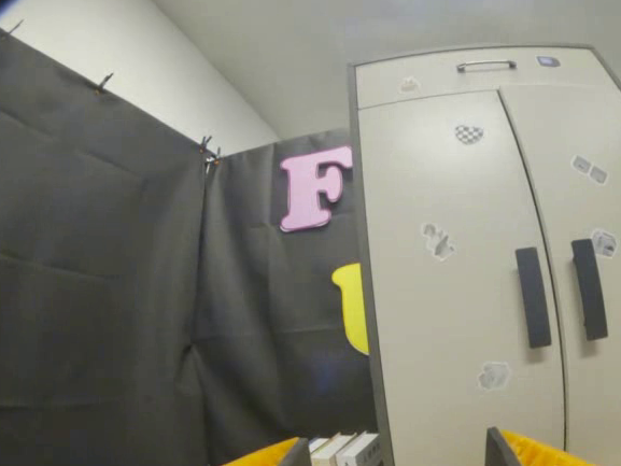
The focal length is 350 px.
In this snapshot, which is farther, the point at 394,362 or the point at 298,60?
the point at 298,60

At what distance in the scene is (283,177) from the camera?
125.3 centimetres

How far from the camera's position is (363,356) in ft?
3.033

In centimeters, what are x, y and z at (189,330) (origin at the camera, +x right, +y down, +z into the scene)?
(-40.9, 34.3, 104.1)

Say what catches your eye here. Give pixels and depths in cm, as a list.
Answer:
- shoe cabinet (526, 287): 36.3 cm

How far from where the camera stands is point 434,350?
1.359ft

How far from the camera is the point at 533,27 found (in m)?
1.412

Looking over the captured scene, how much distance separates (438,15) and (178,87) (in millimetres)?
1499

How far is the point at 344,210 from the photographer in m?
1.107

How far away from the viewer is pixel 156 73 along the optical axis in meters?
1.472

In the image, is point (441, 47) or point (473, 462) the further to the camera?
point (441, 47)

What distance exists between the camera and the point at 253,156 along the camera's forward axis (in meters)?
1.336

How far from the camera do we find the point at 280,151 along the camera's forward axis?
1315 mm

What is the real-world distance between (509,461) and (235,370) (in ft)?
3.474

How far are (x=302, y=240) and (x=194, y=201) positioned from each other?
46.2cm

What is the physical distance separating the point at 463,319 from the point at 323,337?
2.106 ft

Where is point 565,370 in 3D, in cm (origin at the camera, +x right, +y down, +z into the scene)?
(31.6, 19.7, 31.4)

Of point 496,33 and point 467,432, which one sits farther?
point 496,33
